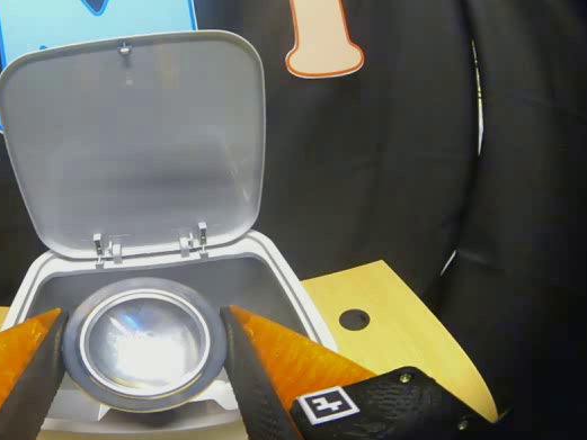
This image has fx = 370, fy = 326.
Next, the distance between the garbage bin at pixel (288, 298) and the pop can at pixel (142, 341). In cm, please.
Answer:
14.5 cm
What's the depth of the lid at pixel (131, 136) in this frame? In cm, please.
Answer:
23.3 cm
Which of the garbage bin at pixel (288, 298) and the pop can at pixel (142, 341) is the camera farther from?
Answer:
the garbage bin
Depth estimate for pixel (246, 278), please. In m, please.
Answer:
0.329 m
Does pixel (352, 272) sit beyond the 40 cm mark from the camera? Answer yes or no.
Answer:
yes
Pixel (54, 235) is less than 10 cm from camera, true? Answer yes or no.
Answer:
no
